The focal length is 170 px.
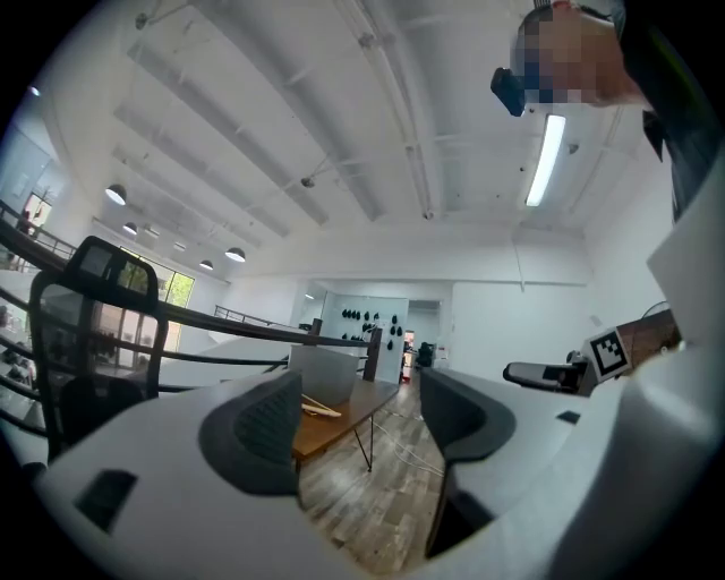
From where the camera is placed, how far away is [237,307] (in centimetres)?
531.5

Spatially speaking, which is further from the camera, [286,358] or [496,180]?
[286,358]

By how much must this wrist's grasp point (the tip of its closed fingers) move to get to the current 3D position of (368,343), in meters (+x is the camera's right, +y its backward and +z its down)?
(0.082, -2.426, 0.809)

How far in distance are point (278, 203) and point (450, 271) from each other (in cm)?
402.3

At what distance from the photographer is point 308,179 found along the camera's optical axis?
2.023 metres

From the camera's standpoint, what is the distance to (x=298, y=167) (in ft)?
8.729

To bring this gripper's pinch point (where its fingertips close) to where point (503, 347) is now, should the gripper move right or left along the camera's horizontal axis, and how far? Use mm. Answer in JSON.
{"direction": "right", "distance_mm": 1985}

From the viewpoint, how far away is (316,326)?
336.5cm

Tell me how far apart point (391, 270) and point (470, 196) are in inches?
74.52

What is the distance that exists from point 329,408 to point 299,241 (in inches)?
178.07

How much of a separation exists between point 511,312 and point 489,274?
652 mm

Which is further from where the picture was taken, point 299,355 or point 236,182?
point 236,182

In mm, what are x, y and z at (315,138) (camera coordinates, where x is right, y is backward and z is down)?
(-664, -1898, -2096)

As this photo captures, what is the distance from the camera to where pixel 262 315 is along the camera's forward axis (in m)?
4.525

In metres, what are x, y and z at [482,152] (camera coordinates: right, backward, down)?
(1.593, -1.639, -1.814)

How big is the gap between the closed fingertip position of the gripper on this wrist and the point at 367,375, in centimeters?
274.8

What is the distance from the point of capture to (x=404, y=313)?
4655 millimetres

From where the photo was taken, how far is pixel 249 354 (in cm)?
216.3

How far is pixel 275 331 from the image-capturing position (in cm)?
107.7

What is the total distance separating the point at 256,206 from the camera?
3.689 m

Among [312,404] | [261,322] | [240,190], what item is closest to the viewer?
[312,404]

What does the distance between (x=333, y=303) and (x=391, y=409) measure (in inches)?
155.73

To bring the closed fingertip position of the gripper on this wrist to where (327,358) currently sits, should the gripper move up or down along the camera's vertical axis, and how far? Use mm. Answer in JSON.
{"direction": "down", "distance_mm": 285}

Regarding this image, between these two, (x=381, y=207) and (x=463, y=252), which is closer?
(x=463, y=252)

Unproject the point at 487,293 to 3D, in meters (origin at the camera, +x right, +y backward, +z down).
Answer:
(1.890, -2.247, 0.096)

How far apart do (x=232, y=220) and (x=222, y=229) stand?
0.694 m

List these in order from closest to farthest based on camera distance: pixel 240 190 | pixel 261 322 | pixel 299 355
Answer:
1. pixel 299 355
2. pixel 240 190
3. pixel 261 322
